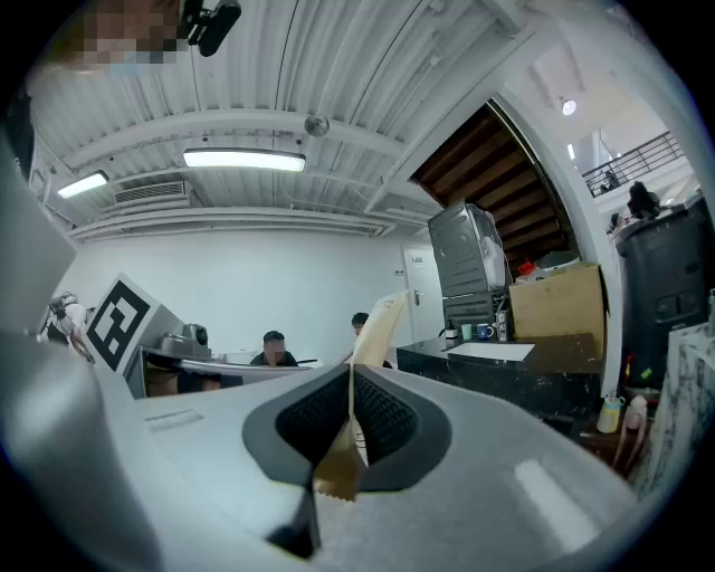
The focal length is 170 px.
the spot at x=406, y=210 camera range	2.52 m
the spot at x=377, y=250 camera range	3.10 m
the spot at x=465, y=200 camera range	1.26 m
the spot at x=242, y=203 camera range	2.17 m
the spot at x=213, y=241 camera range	2.09 m
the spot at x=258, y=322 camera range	2.14 m
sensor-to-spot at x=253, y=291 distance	2.20 m
